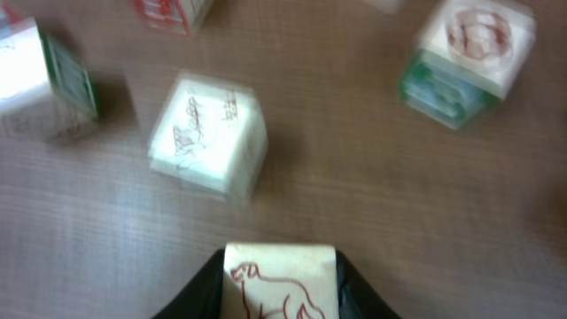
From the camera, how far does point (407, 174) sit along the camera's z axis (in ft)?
0.385

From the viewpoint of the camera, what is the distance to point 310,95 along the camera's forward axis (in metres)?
0.132

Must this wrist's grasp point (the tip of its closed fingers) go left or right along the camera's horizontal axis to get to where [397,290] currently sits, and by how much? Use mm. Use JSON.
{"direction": "right", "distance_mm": 43}

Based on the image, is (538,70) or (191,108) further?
(538,70)

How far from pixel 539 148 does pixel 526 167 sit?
0.43 inches

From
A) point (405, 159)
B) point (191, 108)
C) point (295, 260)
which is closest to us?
point (295, 260)

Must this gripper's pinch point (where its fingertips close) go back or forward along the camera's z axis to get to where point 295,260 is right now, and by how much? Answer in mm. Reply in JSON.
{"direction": "back", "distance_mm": 18}

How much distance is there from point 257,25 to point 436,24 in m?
0.084

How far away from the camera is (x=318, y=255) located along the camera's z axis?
7.8 centimetres

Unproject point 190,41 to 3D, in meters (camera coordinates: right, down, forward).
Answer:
(-0.046, -0.060, 0.146)

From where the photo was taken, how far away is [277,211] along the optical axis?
0.381 ft

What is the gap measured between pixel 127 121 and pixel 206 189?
5.3 cm

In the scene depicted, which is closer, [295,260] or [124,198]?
[295,260]

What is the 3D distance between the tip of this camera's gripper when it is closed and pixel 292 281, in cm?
2.0

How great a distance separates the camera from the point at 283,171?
121 mm

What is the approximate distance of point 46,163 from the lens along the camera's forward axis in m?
0.130

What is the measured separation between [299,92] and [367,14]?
5.6 centimetres

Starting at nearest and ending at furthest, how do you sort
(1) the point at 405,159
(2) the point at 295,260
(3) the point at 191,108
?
1. (2) the point at 295,260
2. (3) the point at 191,108
3. (1) the point at 405,159

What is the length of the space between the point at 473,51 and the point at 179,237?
5.00 inches

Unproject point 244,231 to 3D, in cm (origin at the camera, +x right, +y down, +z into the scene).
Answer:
(-1.5, 2.9, 11.4)

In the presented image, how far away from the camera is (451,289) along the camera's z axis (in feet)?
0.338

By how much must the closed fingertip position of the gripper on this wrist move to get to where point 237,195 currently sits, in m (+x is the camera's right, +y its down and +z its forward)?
(-0.016, -0.021, 0.015)

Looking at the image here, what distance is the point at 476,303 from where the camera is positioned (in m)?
0.101

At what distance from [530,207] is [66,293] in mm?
184

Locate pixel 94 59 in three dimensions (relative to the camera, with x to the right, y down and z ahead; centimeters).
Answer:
(-9.6, -5.1, 14.6)

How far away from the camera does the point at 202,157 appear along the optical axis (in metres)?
0.093

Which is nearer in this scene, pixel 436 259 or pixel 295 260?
pixel 295 260
